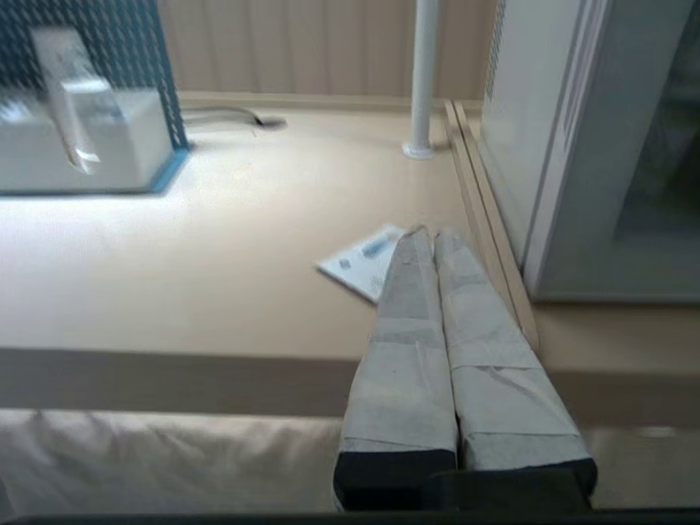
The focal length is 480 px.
- measured depth of the point at 333,133: 894 mm.
- the point at 603,445 camera depth: 676 mm.
- the point at 110,257 z-depth: 576 mm.
- sensor-to-point at 189,89 distance: 997 mm.
- the point at 131,155 depth estimate: 671 mm.
